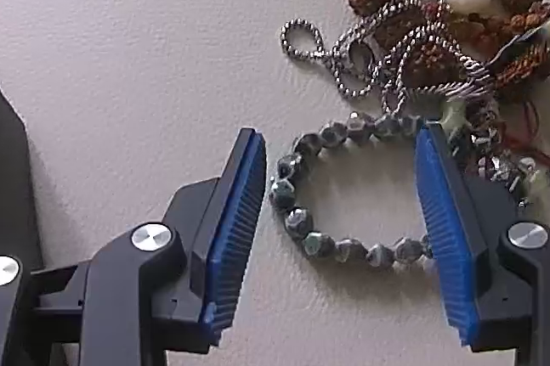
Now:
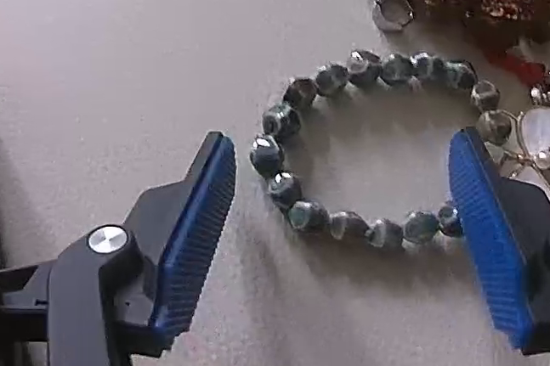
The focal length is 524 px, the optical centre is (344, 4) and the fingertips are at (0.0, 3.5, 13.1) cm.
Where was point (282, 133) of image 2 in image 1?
[294, 176]
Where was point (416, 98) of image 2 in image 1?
[402, 152]
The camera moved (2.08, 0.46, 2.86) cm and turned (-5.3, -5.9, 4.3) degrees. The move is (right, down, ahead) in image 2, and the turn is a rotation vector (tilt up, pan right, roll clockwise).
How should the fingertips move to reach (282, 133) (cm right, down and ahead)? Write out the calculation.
In image 1: (294, 176)
Lens distortion: small
With the camera's turn undone = (294, 176) rotated by (5.3, 5.9, -4.3) degrees = (360, 124)
Parallax in x = 360 - 282 = 78 px
Pixels from centre = 360 - 344 = 16 px
Depth = (focal length × move right - pixels from centre × move ahead) / parallax = (524 × 2.08 - 16 × 2.86) / 78 = (1089.92 - 45.76) / 78 = 1044.16 / 78 = 13.4 cm
Right of the camera = (x - centre x) × depth / focal length = (282 - 344) × 13.4 / 524 = -1.6 cm
Down from the camera = (y - centre y) × depth / focal length = (133 - 4) × 13.4 / 524 = 3.3 cm
Offset = (right, down, depth) - fingertips = (-1.6, 3.3, 13.4) - (0.0, 3.5, 13.1) = (-1.6, -0.2, 0.3) cm
Would closing now pinch that exact spot? yes
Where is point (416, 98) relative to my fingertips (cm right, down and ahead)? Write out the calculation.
In image 1: (402, 152)
Lens distortion: small
With the camera's turn undone = (402, 152) rotated by (5.3, 5.9, -4.3) degrees = (465, 96)
Parallax in x = 465 - 416 = 49 px
Pixels from centre = 465 - 344 = 121 px
Depth = (focal length × move right - pixels from centre × move ahead) / parallax = (524 × 2.08 - 121 × 2.86) / 49 = (1089.92 - 346.06) / 49 = 743.86 / 49 = 15.2 cm
Right of the camera = (x - centre x) × depth / focal length = (416 - 344) × 15.2 / 524 = 2.1 cm
Down from the camera = (y - centre y) × depth / focal length = (98 - 4) × 15.2 / 524 = 2.7 cm
Offset = (right, down, depth) - fingertips = (2.1, 2.7, 15.2) - (0.0, 3.5, 13.1) = (2.1, -0.8, 2.1) cm
Would closing now pinch that exact spot? no
